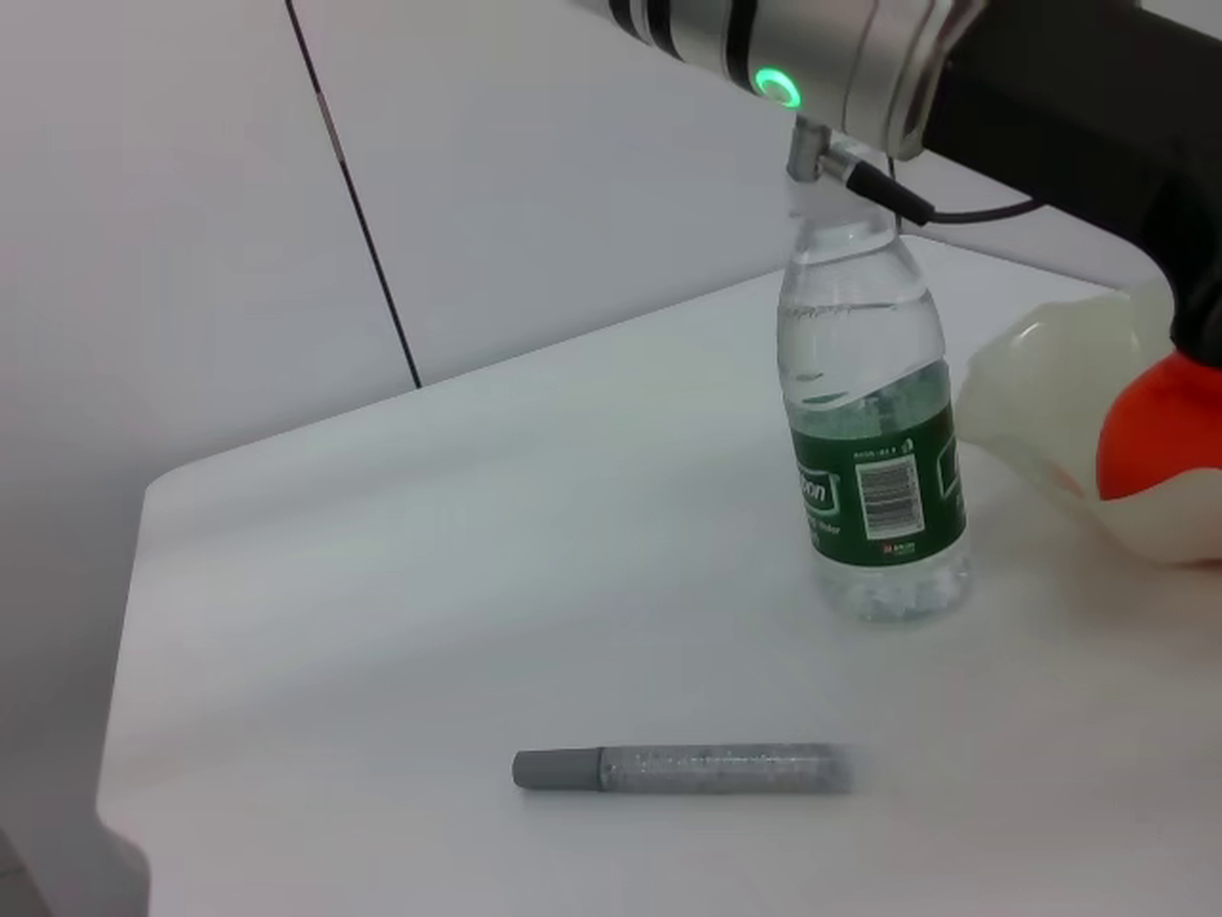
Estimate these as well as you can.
[request] Let me know whether the grey art knife at (686, 767) exceeds 1.1 in in width. Reply YES or NO.
[reply] NO
[request] I'd like the distance from the camera to the pale fruit plate at (1039, 394). Roughly is fine.
[reply] 20 in
[request] Distance of the bottle at (869, 461) from the lens? Roughly is fine.
[reply] 16 in
[request] Could you estimate how far the grey art knife at (686, 767) is from the camera? Roughly is fine.
[reply] 15 in
[request] how long is the grey art knife at (686, 767) actually, not in the image
Roughly is fine.
[reply] 4 in
